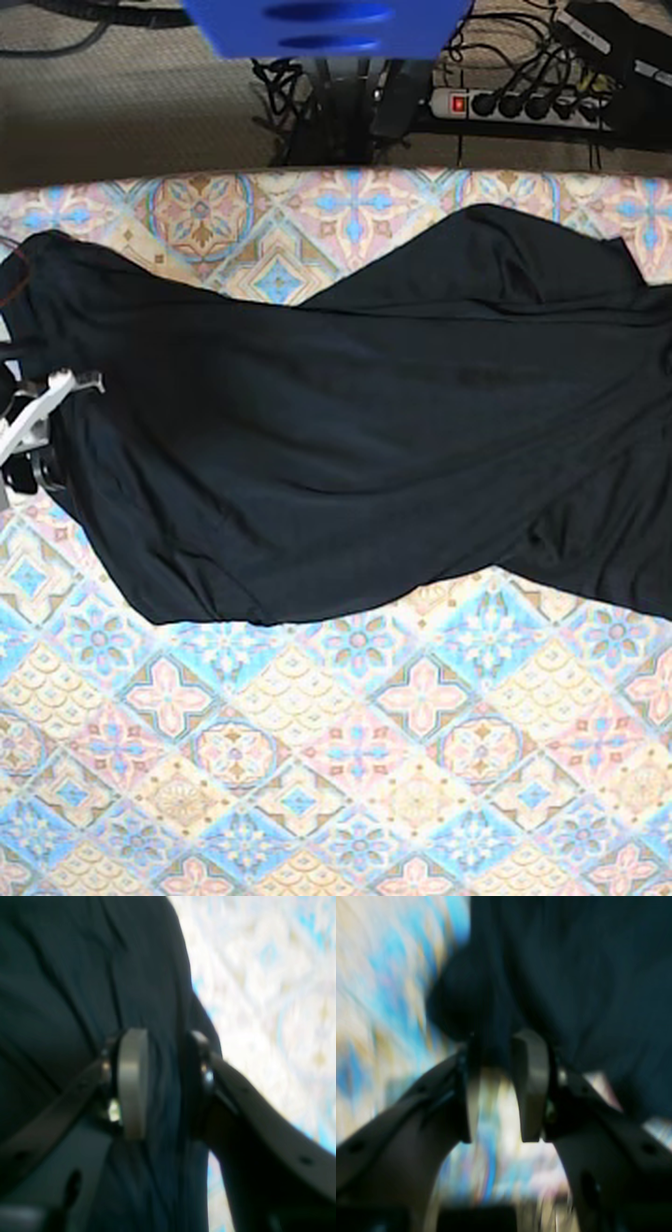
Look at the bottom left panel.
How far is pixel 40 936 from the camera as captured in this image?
23.7cm

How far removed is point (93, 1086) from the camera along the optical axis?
0.084 meters

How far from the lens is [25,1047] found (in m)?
0.217

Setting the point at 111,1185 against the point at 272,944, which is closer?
the point at 111,1185

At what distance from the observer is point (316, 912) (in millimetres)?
266

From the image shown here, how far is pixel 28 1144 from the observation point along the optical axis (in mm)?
59

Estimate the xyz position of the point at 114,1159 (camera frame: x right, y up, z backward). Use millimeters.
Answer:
(-45, -79, -211)

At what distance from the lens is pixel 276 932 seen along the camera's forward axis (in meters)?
0.259

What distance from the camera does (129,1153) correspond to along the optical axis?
0.695 feet

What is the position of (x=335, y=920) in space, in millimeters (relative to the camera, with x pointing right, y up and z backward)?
(172, 147, -266)

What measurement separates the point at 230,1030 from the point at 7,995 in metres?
0.204

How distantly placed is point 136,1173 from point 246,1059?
0.136 meters

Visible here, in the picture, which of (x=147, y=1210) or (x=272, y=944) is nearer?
(x=147, y=1210)

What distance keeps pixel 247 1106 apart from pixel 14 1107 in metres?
0.204

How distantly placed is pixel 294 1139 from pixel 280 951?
24.6cm

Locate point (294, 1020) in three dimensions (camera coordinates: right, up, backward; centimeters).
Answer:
(11.8, 4.1, -24.4)

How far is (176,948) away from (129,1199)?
0.228 metres

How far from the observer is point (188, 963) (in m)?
0.245

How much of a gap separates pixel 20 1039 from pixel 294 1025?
9.77 inches

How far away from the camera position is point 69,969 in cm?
23.4
